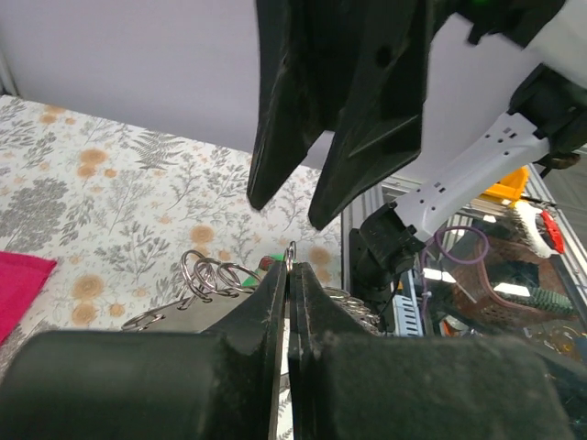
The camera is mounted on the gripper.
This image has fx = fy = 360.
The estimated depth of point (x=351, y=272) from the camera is 23.7 in.
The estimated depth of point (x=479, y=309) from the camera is 24.9 in.
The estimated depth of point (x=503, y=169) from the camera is 17.3 in.
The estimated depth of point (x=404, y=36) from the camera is 5.7 in.
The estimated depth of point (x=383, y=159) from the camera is 7.5 in.
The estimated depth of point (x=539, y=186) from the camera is 38.4 in.
